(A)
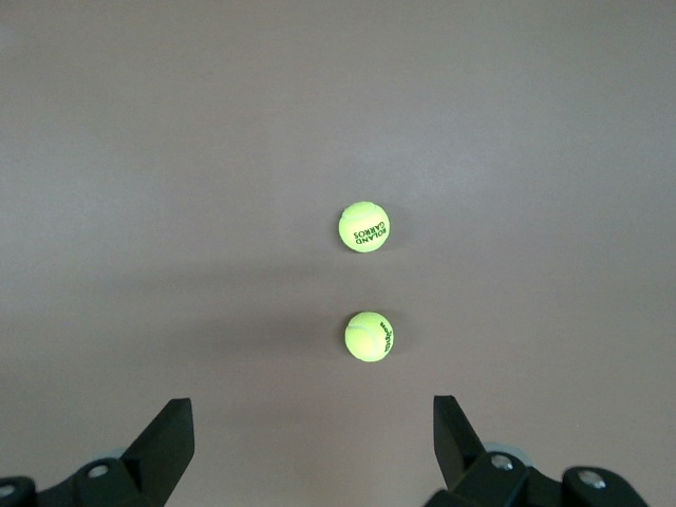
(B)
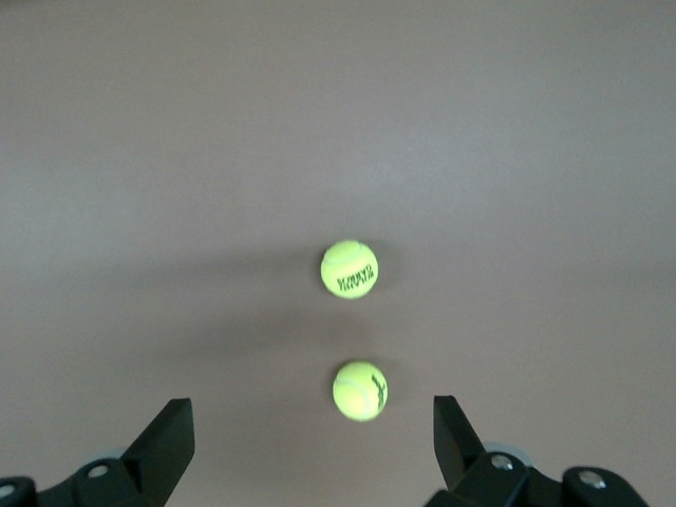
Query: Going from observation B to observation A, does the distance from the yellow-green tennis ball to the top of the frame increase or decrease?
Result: Decrease
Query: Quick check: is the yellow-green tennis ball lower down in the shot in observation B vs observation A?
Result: Yes
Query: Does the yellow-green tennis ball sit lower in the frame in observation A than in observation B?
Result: No
